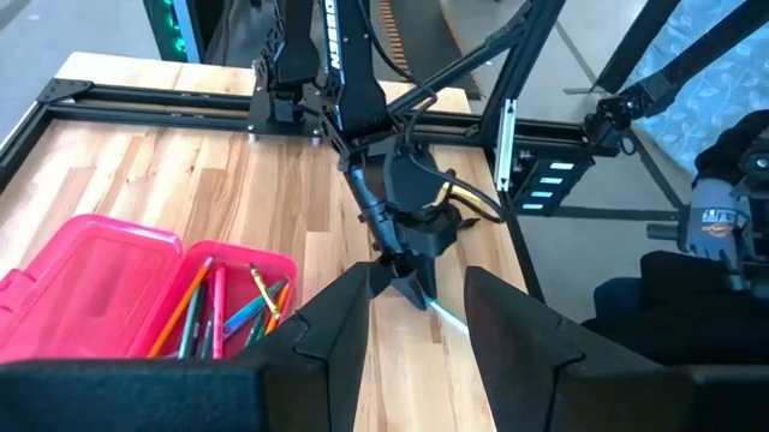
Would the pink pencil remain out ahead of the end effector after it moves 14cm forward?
yes
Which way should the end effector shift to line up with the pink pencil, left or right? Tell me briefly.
Left, judging by the image.
